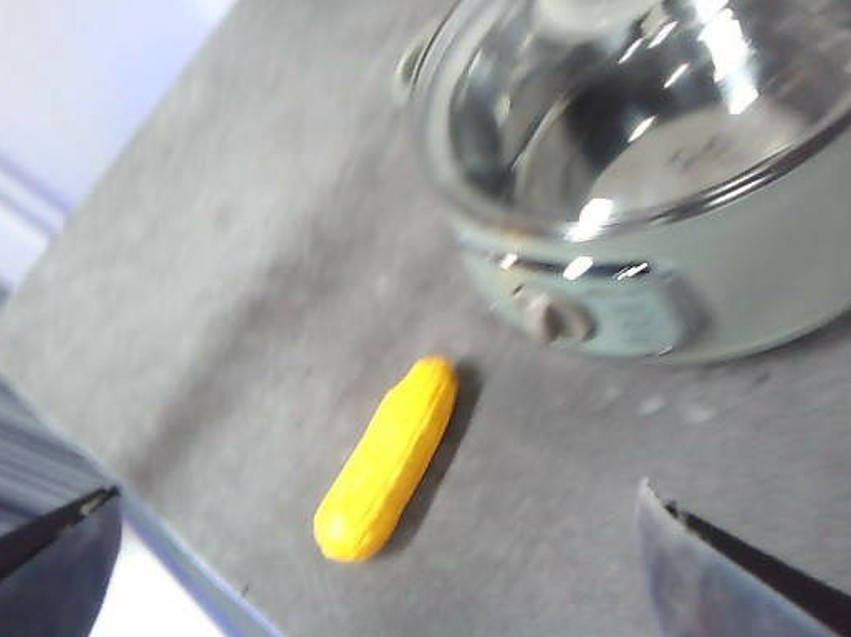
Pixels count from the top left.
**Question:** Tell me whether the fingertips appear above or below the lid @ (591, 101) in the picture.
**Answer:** In the picture, the fingertips are below the lid @ (591, 101).

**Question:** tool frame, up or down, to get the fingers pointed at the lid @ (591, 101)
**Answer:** In the tool frame, the vertical direction toward the lid @ (591, 101) is up.

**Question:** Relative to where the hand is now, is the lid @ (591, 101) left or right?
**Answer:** right

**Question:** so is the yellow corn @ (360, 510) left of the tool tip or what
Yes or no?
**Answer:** yes

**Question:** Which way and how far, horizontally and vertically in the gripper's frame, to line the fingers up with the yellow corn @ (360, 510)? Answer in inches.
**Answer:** Go 0.7 inches to the left and 6.2 inches down.

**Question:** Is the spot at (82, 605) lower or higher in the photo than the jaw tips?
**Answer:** In the photo, the spot at (82, 605) appears lower than the jaw tips.

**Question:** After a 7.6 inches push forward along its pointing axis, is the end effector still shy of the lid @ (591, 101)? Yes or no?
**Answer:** yes

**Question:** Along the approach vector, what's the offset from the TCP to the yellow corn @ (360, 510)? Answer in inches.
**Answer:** 9.6 inches more.

